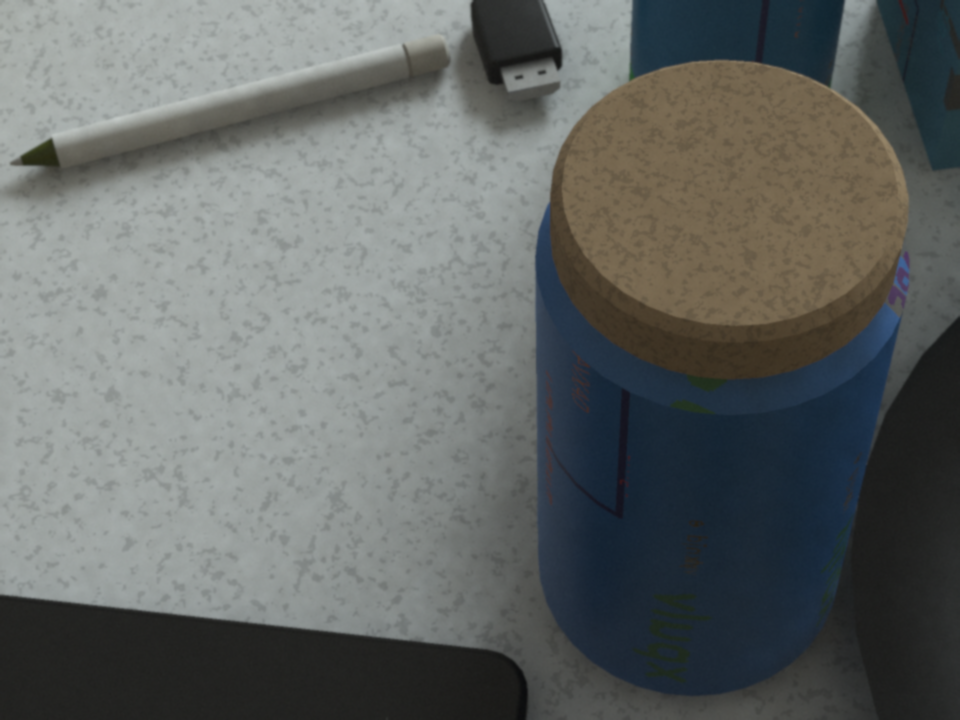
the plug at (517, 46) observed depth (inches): 22
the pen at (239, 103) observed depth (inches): 22
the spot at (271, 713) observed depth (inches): 18
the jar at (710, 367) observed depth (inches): 14
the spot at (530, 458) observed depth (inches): 20
